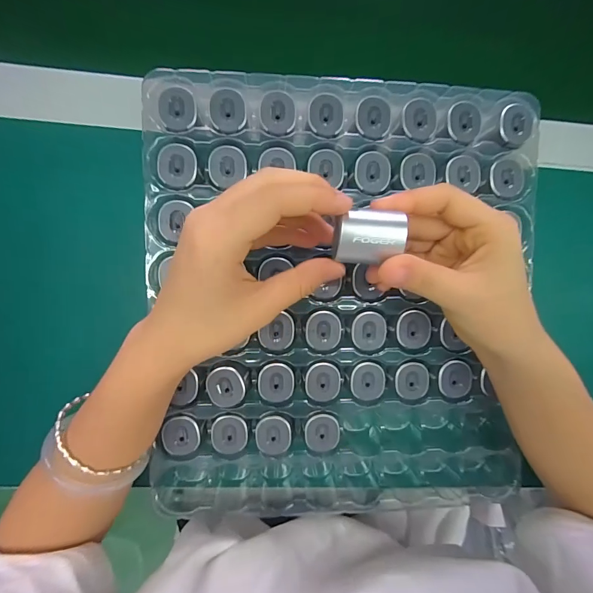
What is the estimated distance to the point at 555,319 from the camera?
42.2 centimetres

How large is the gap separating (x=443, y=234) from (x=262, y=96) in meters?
0.160

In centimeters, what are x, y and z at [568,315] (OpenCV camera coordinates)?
(32.5, 2.3, 40.8)

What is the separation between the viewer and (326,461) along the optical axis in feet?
1.044

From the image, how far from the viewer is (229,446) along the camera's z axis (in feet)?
0.862

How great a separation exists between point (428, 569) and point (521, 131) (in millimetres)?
327

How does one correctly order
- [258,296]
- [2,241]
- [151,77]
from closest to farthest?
[258,296] < [151,77] < [2,241]

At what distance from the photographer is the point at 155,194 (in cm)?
24.8

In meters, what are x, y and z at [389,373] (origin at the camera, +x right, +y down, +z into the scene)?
(0.076, 0.063, 0.282)

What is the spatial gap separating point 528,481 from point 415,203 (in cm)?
26.0

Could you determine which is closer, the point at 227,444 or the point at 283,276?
the point at 283,276

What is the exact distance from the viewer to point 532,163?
268mm

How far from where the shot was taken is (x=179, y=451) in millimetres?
262

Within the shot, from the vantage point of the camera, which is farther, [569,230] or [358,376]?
[569,230]

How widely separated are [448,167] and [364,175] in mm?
66

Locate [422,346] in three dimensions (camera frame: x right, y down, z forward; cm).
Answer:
(9.9, 4.0, 27.2)

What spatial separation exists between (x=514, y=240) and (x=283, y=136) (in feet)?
0.553

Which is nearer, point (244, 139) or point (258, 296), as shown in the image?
point (258, 296)

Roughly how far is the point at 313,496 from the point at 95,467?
0.158 meters

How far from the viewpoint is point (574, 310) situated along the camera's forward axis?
40.3 centimetres

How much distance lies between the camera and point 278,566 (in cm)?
23.3

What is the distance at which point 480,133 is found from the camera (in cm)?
26.8

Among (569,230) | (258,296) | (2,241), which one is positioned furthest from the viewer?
(569,230)
